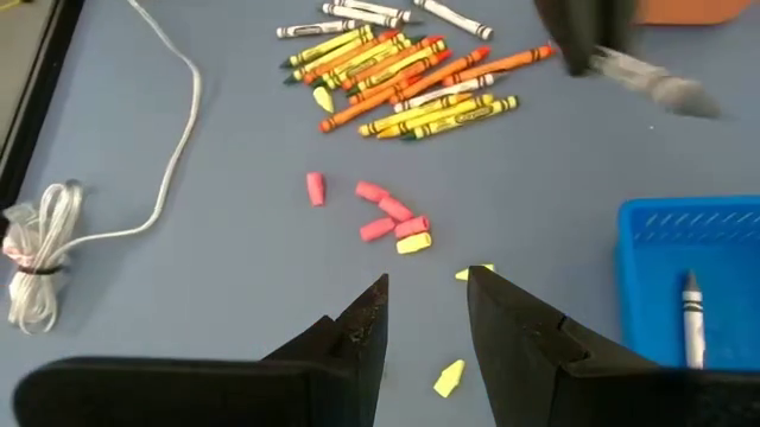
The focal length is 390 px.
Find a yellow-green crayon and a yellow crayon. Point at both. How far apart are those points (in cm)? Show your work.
Yellow-green crayon: pixel (502, 106), depth ≈ 28.5 cm
Yellow crayon: pixel (476, 102), depth ≈ 29.0 cm
Gap in the image plane ≈ 1.9 cm
Depth gap = 29.0 - 28.5 = 0.5 cm
Straight-line distance = √(gap in the image plane² + depth gap²) = √(1.9² + 0.5²) = 2.0 cm
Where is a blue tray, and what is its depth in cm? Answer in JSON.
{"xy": [684, 235], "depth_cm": 22.2}
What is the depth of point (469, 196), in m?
0.279
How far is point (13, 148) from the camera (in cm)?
40.1
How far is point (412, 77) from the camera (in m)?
0.313
